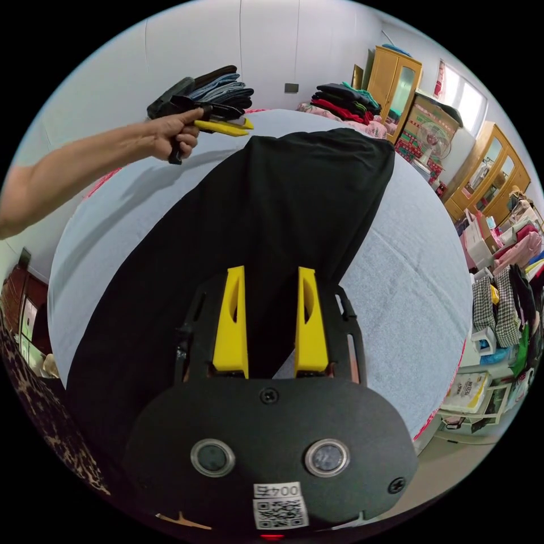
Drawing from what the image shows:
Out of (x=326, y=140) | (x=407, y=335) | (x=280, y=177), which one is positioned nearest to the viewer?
(x=407, y=335)

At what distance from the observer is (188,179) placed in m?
0.278

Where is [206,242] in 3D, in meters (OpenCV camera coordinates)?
(-0.087, -0.049, 0.201)

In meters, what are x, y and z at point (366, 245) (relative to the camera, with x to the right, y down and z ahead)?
(0.150, -0.052, 0.219)

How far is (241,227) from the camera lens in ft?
0.684

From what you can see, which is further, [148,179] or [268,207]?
[148,179]

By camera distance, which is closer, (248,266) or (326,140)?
(248,266)

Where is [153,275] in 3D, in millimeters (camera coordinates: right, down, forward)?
(-162, -4, 182)

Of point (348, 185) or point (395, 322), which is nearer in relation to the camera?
point (395, 322)

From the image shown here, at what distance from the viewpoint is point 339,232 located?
0.210 metres

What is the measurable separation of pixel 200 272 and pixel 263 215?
0.116m

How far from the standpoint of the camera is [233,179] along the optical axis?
248 millimetres

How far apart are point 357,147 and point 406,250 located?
38.2cm

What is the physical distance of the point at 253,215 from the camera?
21.5 centimetres

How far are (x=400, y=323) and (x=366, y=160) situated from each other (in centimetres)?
43.0

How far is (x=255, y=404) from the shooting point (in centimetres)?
4.3

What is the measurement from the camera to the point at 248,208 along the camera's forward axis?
0.220m

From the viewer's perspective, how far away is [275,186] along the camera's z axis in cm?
24.1

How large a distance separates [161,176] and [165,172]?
1.8 cm

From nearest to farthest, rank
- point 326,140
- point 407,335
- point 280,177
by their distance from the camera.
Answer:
point 407,335 → point 280,177 → point 326,140

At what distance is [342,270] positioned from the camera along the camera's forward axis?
0.191 meters

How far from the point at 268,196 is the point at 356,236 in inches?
5.91

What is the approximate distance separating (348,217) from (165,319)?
29.9 cm
